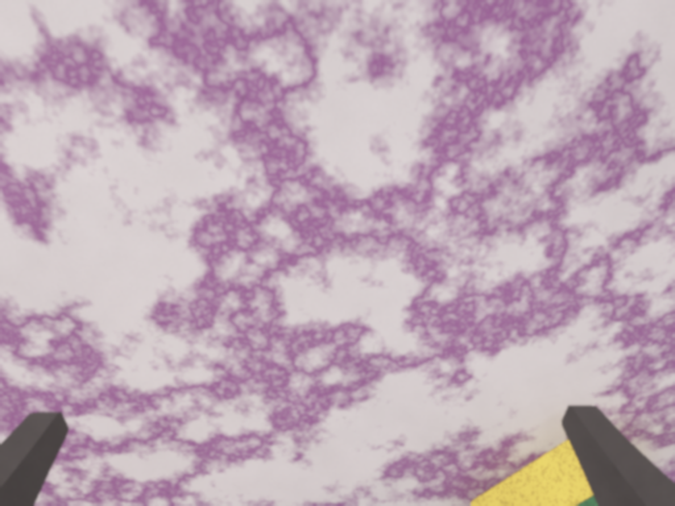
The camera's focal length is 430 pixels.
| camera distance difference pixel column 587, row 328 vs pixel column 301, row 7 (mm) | 81 |
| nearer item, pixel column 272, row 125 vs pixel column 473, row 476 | pixel column 272, row 125 |
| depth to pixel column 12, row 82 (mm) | 147 |
